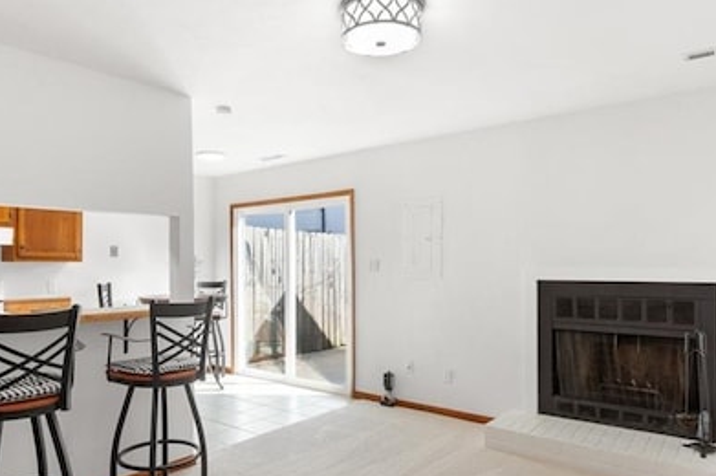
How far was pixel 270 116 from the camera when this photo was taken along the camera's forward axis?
4.20 m

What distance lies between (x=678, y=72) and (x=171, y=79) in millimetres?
3005

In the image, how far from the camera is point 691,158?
3.88 metres

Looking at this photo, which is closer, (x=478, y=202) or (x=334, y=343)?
(x=478, y=202)

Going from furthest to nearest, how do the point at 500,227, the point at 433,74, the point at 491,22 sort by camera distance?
the point at 500,227, the point at 433,74, the point at 491,22

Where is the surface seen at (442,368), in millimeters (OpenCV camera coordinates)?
(732, 1168, 4941)

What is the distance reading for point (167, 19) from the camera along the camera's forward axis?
254cm

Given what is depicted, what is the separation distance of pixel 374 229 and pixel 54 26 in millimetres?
3401

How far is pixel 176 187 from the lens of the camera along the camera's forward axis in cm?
357

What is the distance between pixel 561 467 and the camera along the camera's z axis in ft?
12.1

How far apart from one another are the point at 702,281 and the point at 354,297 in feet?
9.52

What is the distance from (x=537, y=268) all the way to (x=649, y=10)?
7.15 ft

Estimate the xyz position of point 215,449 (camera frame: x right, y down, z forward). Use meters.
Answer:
(-1.04, 1.53, 3.87)

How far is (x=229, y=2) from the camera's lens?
241cm

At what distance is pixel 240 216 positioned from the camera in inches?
262

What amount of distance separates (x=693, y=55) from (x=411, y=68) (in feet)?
4.93

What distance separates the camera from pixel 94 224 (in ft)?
18.7

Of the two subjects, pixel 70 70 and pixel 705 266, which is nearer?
pixel 70 70

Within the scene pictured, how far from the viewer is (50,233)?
16.9 feet

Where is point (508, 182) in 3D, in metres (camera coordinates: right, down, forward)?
(1.19, -0.44, 4.64)

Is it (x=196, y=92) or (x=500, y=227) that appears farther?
(x=500, y=227)

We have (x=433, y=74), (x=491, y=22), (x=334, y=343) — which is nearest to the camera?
(x=491, y=22)

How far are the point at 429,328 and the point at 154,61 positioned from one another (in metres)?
3.21
